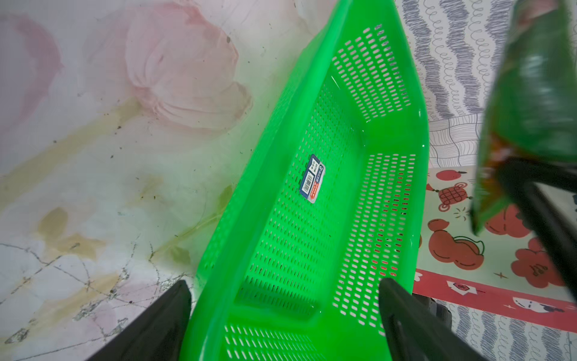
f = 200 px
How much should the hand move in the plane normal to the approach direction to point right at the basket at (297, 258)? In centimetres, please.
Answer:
right by 1.6 cm; down by 11.2 cm
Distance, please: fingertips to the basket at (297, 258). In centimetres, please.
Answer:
16.4 cm
